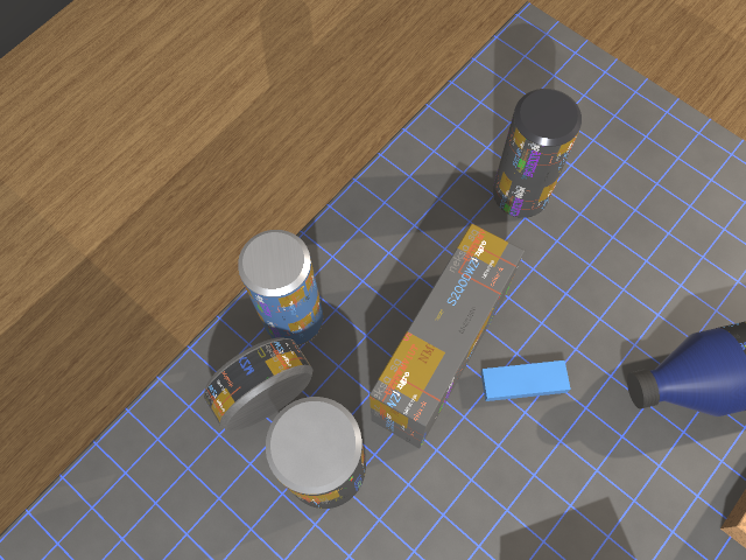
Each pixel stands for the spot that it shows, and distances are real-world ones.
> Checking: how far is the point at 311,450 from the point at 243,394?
84 millimetres
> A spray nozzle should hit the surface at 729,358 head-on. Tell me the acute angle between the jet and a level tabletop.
86°
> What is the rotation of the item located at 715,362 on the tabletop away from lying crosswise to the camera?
13°
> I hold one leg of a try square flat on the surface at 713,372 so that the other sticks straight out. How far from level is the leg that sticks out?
60°
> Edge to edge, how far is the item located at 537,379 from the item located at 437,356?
14 millimetres
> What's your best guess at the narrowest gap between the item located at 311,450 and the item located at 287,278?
74 millimetres
